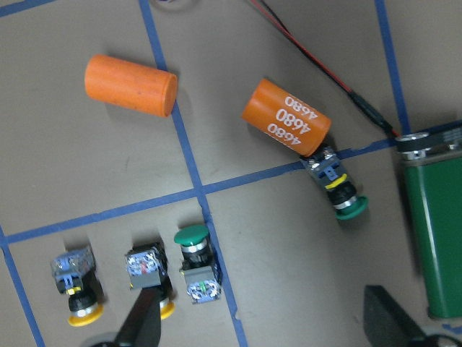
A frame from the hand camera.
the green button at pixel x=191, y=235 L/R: left
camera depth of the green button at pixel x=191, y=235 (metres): 0.359
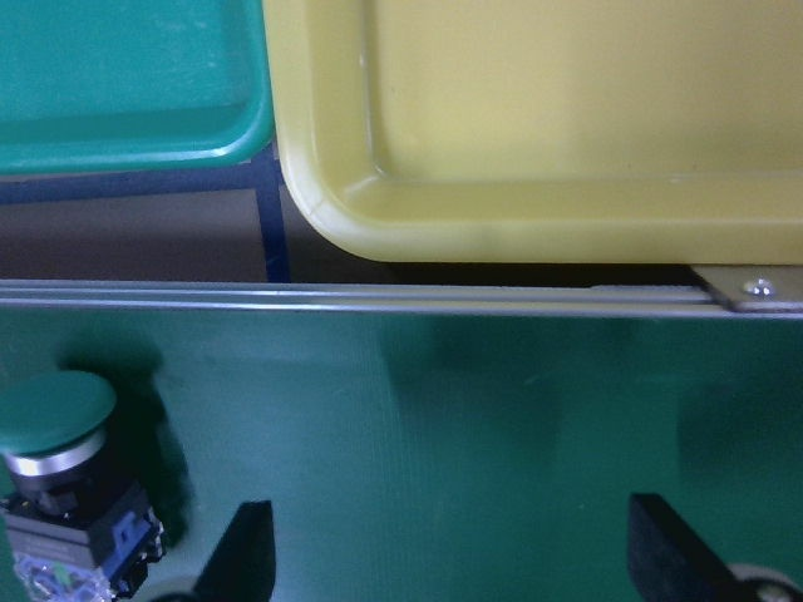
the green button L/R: left
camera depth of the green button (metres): 0.184
